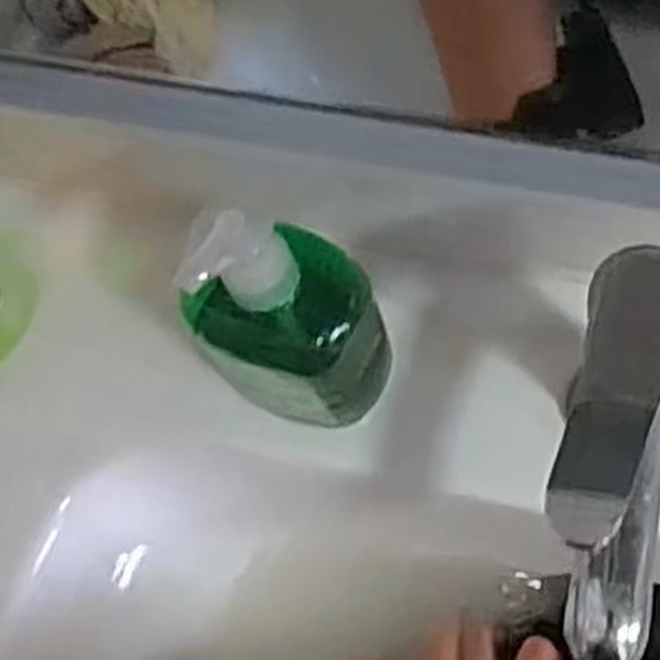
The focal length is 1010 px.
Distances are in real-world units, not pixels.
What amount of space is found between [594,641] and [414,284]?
0.218 m

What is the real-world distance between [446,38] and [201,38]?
0.588 feet

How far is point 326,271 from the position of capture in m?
0.449

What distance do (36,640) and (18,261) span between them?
0.635 feet

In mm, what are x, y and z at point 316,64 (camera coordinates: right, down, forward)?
(-7, -161, 605)

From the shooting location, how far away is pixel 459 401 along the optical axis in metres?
0.531

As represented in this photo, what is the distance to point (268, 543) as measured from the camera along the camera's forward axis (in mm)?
613

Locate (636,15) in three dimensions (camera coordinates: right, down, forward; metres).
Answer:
(0.169, -0.174, 0.526)

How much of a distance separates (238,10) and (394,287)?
0.217m

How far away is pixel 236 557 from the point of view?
0.607 m

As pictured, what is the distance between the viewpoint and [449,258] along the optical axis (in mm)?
526

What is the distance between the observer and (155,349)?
582 mm

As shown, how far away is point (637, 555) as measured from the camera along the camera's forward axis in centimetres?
37.3

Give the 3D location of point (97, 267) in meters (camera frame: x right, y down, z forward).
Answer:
(-0.124, -0.037, 0.580)

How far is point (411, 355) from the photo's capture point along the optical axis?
1.756ft

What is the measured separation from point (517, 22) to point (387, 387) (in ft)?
0.655

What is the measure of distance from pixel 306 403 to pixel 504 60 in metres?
0.190

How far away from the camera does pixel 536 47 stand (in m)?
0.477
